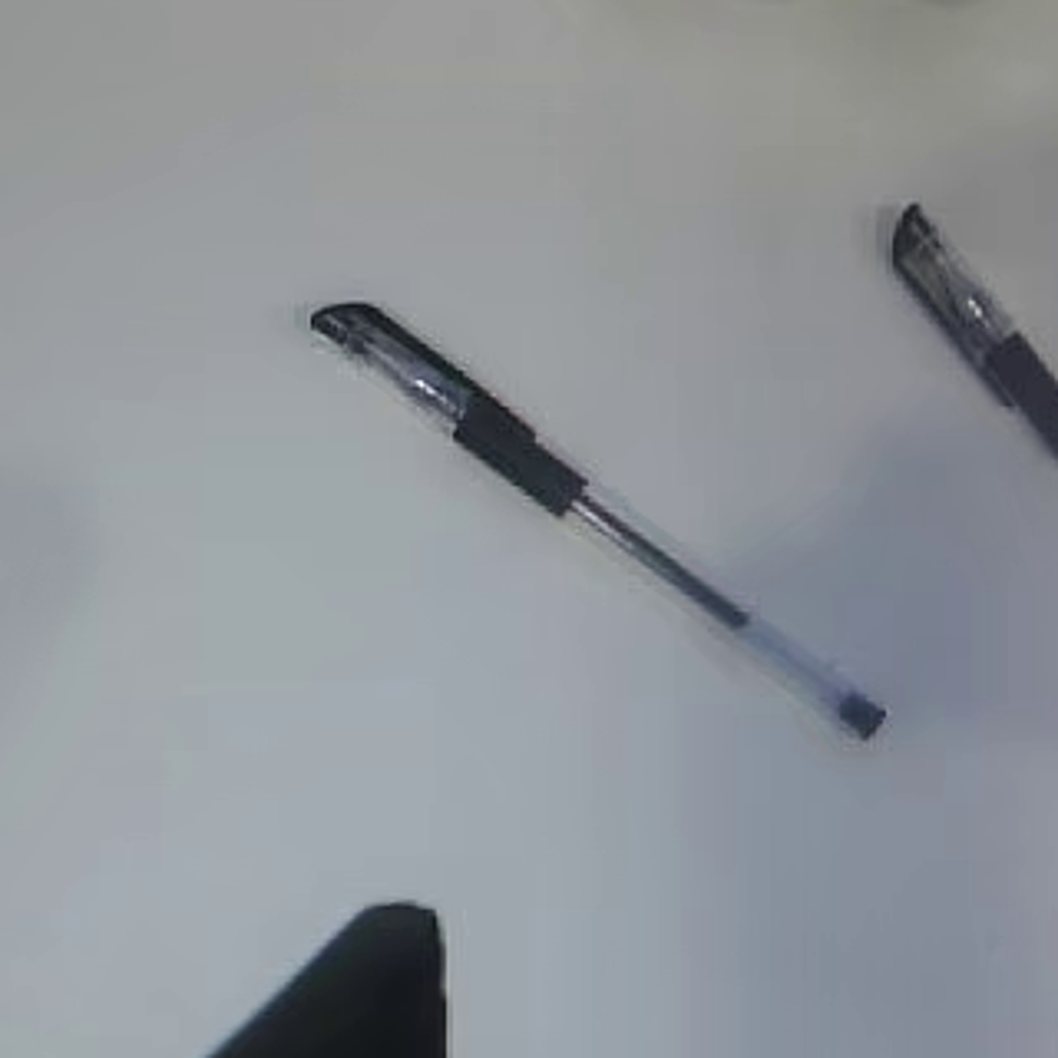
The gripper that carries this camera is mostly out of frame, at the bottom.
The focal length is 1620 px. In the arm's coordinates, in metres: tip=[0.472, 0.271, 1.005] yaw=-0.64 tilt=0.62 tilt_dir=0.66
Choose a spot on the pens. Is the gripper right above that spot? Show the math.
Pens: at (596, 520)
Going straight down, the gripper lands at: (543, 983)
Gap right in the image ~ 0.007 m
Gap up in the image ~ 0.098 m
Image right, in the arm's axes = (cos(yaw), sin(yaw)) = (cos(-0.64), sin(-0.64)) = (0.802, -0.597)
Image up, in the arm's axes = (-sin(yaw), cos(yaw)) = (0.597, 0.802)
Move = gap right * image right + gap up * image up = 0.007 * (0.802, -0.597) + 0.098 * (0.597, 0.802) = (0.064, 0.074) m
Target = tip + move = (0.472, 0.271) + (0.064, 0.074) = (0.536, 0.345) m
Distance to move = sqrt(0.064**2 + 0.074**2) = 0.098 m
Lined up (within 0.02 m)? 0.098 >= 0.02, so no
